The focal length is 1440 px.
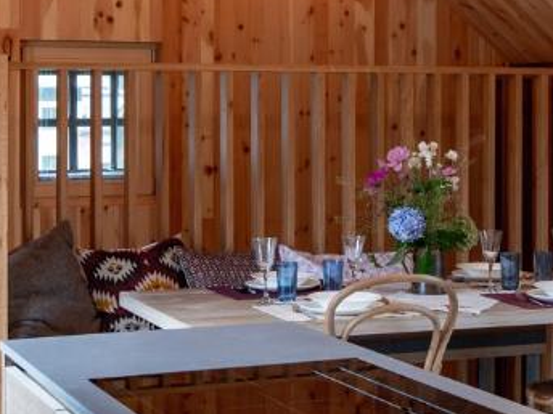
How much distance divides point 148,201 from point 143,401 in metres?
4.53

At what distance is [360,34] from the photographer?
7.31m

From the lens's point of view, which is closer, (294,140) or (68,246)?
(68,246)

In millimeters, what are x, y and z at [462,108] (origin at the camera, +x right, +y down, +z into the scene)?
(830, -442, 6389)

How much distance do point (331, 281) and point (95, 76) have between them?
5.00 ft

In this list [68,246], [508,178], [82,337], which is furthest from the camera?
[508,178]

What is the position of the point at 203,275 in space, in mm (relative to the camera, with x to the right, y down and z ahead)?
(-296, 277, 5849)

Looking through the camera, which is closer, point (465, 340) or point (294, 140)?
point (465, 340)

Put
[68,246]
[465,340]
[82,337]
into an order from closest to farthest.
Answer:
[82,337], [465,340], [68,246]

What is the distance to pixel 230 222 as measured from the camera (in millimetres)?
6250

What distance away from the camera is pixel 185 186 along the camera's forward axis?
692 centimetres

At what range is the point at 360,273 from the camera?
5149mm

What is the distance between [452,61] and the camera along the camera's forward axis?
7.44 meters

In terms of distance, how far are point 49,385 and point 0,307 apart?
6.83 ft

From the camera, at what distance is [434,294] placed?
4.61m

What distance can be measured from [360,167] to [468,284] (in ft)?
6.84

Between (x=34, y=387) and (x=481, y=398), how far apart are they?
877 millimetres

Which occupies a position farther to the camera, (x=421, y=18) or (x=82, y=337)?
(x=421, y=18)

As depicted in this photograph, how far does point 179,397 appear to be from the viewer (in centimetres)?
245

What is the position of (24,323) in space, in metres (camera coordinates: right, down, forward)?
(-0.94, 0.43, 5.40)

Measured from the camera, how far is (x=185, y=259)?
5917 mm

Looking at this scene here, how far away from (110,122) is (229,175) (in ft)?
3.43

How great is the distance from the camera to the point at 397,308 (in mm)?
4120
